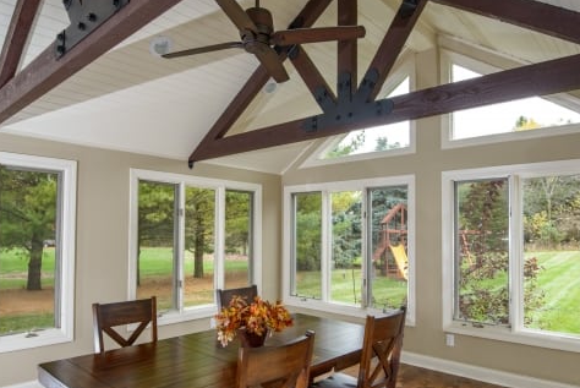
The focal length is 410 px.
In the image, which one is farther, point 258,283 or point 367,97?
point 258,283

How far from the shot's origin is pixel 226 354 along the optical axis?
99.4 inches

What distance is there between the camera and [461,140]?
15.1ft

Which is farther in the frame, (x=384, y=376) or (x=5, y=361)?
(x=5, y=361)

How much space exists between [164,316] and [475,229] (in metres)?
3.59

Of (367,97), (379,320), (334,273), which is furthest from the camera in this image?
(334,273)

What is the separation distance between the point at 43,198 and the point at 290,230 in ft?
11.0

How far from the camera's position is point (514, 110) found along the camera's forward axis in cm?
435

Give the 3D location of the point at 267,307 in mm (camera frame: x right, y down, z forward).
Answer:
(-137, 672, 2379)

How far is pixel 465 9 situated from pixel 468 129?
1817mm

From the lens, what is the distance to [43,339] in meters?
3.68

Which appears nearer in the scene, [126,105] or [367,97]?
[367,97]

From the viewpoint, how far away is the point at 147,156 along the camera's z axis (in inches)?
183

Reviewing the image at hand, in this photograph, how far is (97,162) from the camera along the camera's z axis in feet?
13.8

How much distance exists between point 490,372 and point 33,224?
186 inches

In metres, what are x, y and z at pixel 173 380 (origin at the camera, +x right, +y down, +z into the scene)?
(-0.61, 0.96, 2.04)

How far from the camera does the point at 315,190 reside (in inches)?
232

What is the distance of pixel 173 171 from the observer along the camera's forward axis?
492 centimetres

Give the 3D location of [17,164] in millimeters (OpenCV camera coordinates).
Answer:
(-2513, -265, 3701)

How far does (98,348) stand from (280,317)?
125 centimetres

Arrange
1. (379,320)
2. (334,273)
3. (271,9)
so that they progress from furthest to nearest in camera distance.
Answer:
(334,273) → (271,9) → (379,320)

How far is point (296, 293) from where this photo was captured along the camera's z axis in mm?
6010

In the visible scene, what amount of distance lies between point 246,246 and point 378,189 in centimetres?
199
